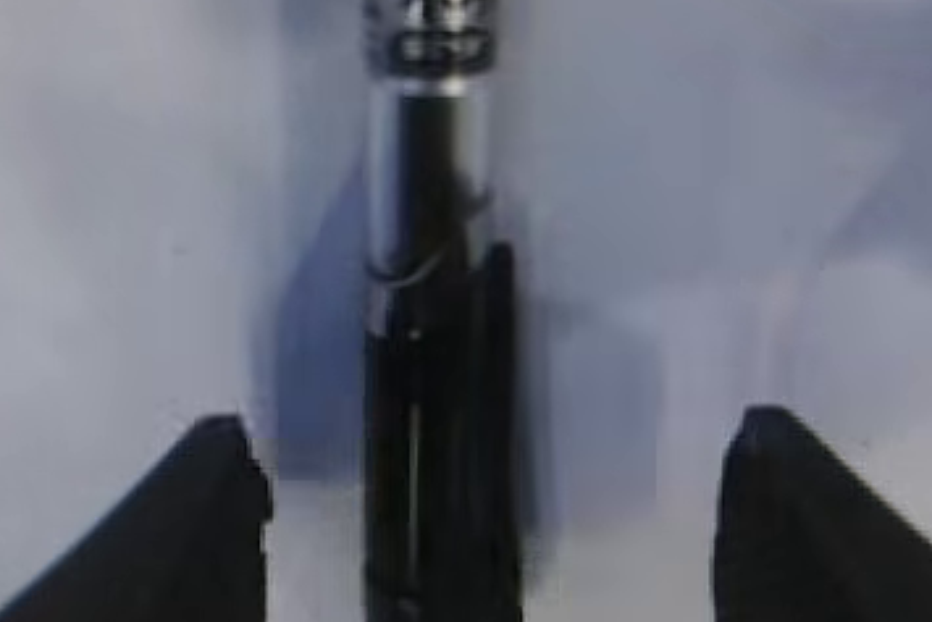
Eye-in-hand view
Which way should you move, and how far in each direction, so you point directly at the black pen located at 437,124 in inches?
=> Left by 0.1 inches / up by 1.3 inches.
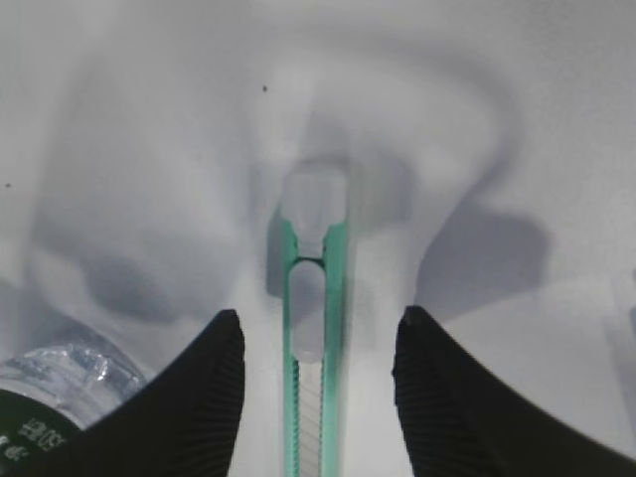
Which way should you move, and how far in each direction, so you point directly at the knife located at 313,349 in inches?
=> Left by 0.0 inches / down by 0.4 inches.
